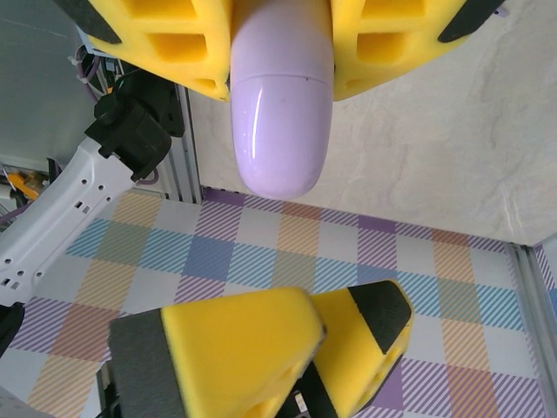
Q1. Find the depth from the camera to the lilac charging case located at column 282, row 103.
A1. Roughly 5.8 centimeters from the viewpoint.

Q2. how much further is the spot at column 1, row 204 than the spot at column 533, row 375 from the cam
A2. Around 20.2 centimeters deeper.

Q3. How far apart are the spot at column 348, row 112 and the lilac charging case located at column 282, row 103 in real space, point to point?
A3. That's roughly 45.2 centimeters.

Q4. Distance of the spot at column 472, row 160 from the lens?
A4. About 53.0 centimeters from the camera.

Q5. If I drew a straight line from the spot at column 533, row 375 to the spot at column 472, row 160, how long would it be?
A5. ~45.5 centimeters

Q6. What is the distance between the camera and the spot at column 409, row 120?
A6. Close to 48.3 centimeters.

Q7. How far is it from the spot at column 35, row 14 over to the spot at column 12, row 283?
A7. They're about 33.0 centimeters apart.

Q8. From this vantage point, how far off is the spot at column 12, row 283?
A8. Close to 35.4 centimeters.

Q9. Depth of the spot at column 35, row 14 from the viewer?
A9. The spot at column 35, row 14 sits about 42.4 centimeters away.

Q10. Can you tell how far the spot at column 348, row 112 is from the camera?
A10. It's 48.5 centimeters away.

